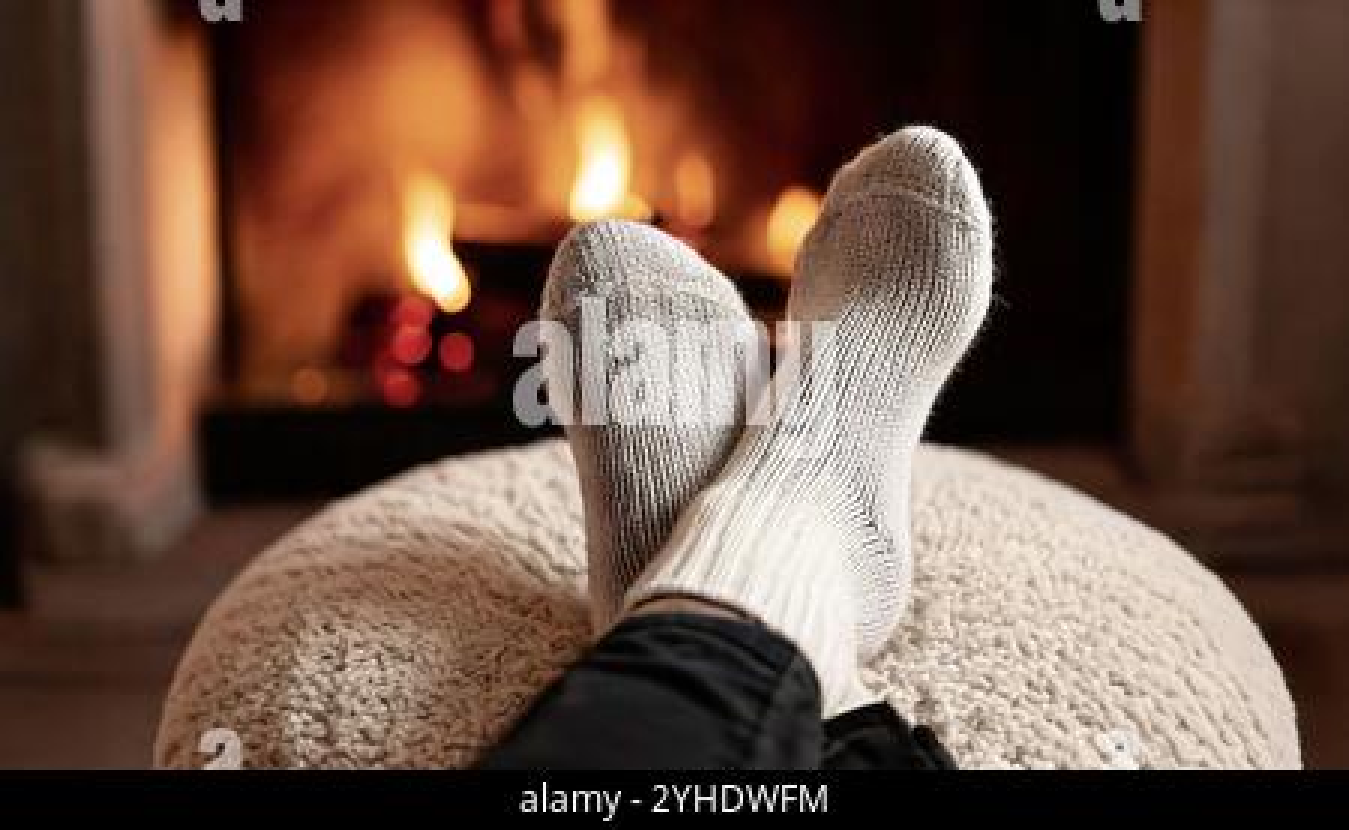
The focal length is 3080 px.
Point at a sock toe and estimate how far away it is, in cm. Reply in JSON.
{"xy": [631, 268], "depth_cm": 158.3}
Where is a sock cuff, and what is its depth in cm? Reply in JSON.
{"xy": [768, 582], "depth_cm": 129.7}
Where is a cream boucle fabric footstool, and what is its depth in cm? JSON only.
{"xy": [508, 615], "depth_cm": 142.5}
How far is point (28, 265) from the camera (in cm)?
234.5
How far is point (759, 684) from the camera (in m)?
1.232
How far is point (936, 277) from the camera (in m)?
1.621
